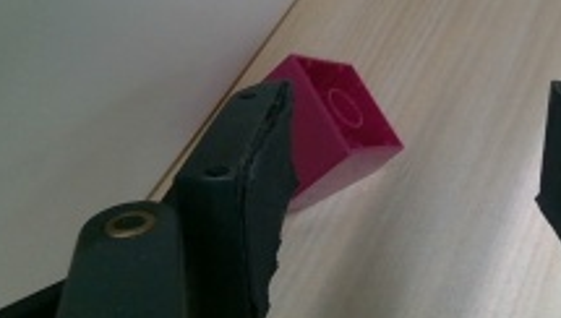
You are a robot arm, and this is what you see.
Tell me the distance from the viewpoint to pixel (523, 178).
Somewhere near 166 mm.

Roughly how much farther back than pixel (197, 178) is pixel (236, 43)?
81 mm.

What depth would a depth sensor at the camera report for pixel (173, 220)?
78 mm from the camera.

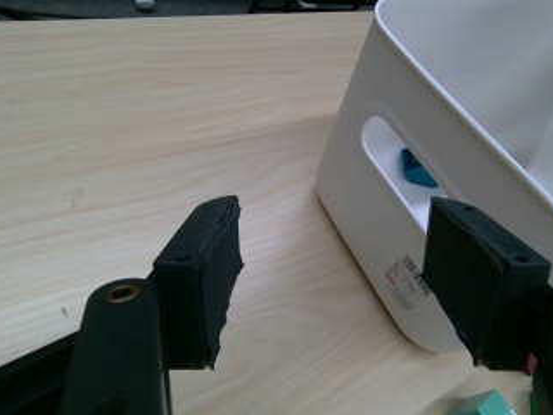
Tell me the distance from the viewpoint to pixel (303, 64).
Somewhere near 409 mm.

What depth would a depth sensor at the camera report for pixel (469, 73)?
297 mm from the camera.

